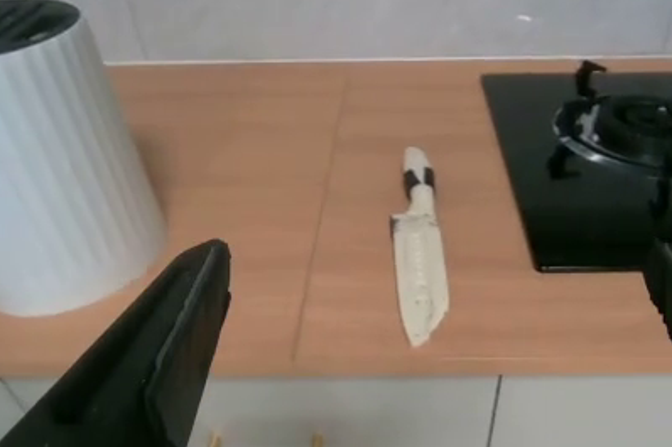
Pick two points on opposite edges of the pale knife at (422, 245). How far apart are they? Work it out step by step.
True span ≈ 4.2 cm
Endpoints: (394, 249), (443, 243)
Span in the image = √((443 − 394)² + (249 − 243)²) = 49 px
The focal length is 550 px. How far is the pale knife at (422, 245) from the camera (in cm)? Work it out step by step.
Distance from the camera = focal length × true span / span in the image = 550 × 4.2 / 49 = 47.1 cm
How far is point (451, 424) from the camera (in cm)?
47.7
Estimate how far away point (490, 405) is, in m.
0.456
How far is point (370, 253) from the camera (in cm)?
48.3
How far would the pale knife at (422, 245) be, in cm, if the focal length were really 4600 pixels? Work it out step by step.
Distance from the camera = focal length × true span / span in the image = 4600 × 4.2 / 49 = 394.3 cm
